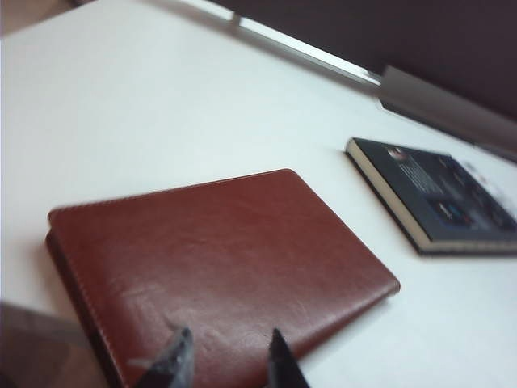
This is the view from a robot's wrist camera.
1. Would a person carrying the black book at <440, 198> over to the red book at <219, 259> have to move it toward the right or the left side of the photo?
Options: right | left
left
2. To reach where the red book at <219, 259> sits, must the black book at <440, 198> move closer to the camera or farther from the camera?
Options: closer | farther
closer
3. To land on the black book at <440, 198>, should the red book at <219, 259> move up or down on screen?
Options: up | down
up
